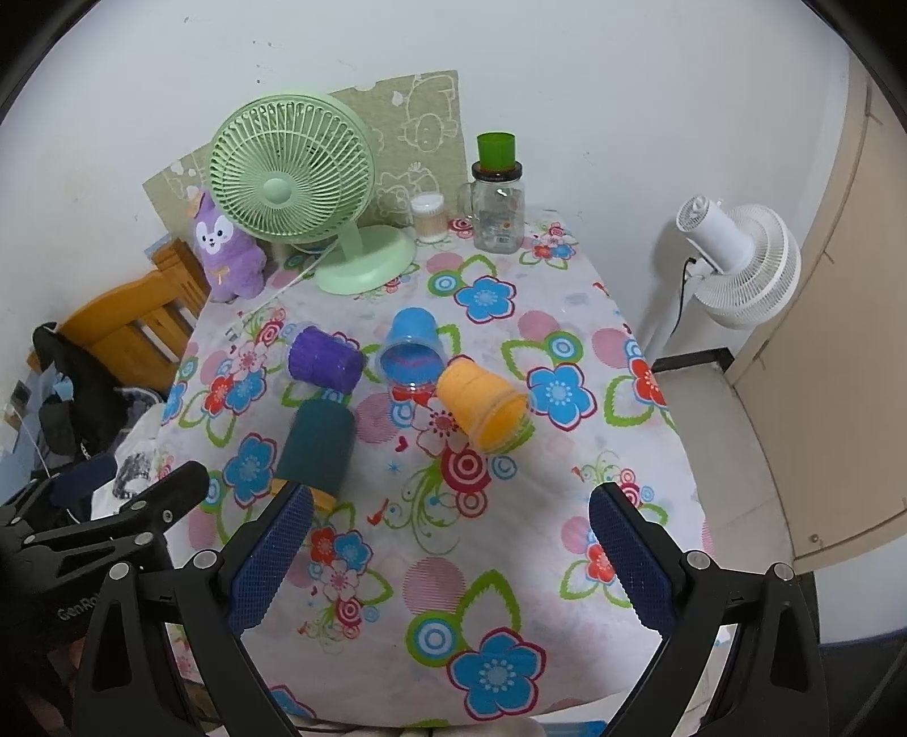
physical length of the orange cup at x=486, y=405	0.098 m
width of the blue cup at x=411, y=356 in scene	0.069 m
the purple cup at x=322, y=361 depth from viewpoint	0.371 m
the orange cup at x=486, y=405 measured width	0.059 m
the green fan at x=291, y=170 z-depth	0.293 m
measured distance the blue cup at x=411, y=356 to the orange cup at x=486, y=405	0.127 m
